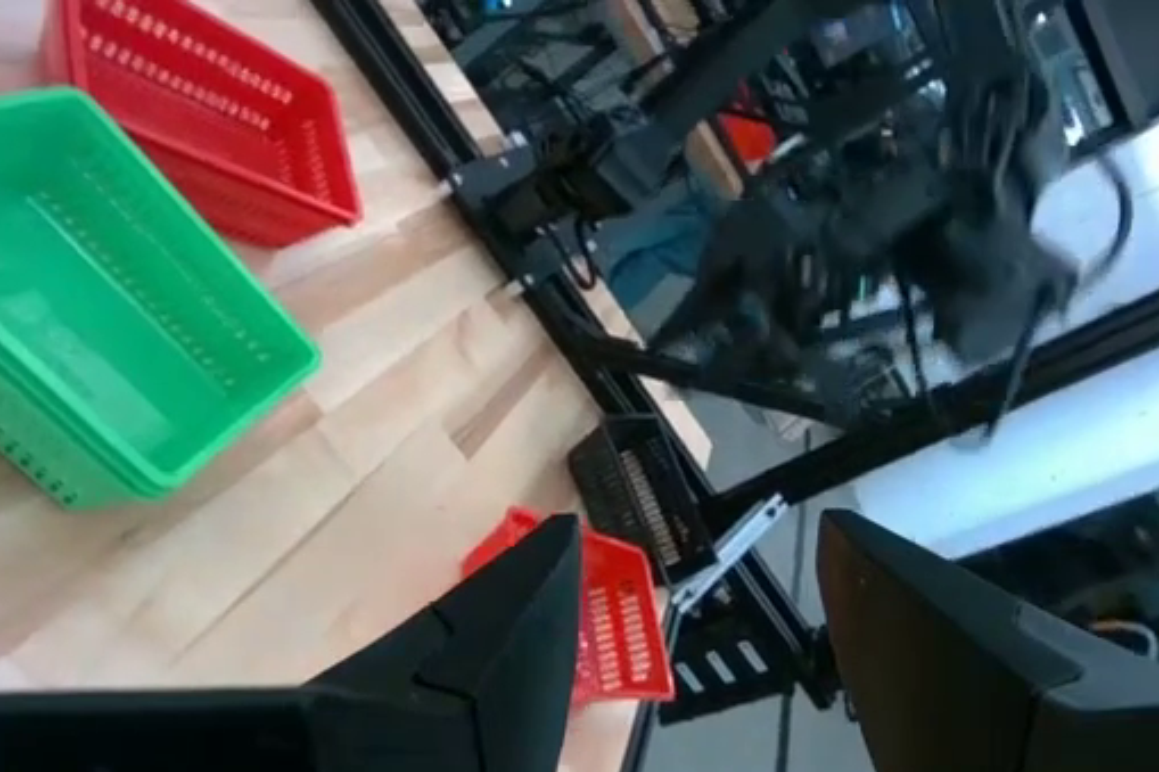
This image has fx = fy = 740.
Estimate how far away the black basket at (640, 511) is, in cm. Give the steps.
Real span: about 16.6 cm
Edge pixels: (603, 419), (673, 585)
Span in pixels = sqrt((673 - 603)^2 + (585 - 419)^2) = 180 px
Distance = focal length * real span / span in pixels = 740 * 16.6 / 180 = 68.2 cm
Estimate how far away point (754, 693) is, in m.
0.857
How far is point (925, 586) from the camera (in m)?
0.079
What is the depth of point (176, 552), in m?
0.337
